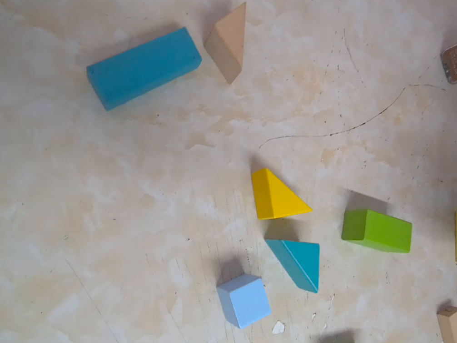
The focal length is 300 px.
If the photo were rotated 360 degrees, which side would the light-blue block @ [145, 67] end up on, right or left?
left
Turning the image 90 degrees counterclockwise, in which half would the light-blue block @ [145, 67] land, top or bottom?
bottom
